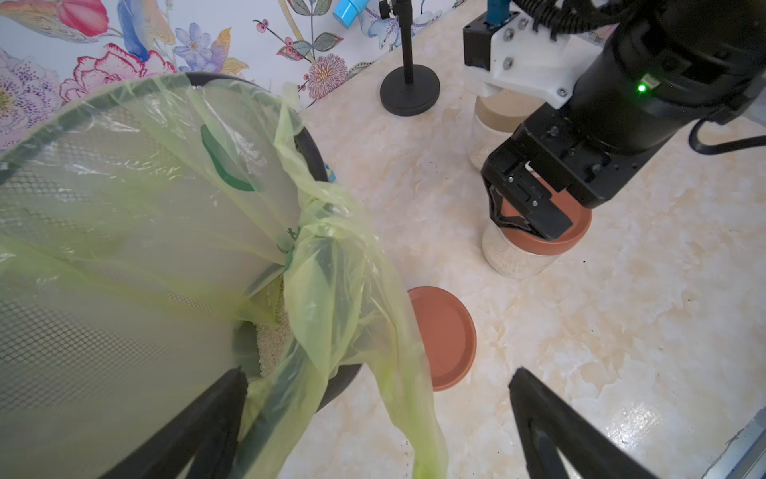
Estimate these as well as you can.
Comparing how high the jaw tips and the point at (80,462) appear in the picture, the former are higher.
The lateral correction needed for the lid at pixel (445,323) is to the right.
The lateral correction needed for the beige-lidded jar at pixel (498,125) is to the right.
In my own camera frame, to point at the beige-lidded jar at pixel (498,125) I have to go up.
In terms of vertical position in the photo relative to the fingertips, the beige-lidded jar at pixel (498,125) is further up.
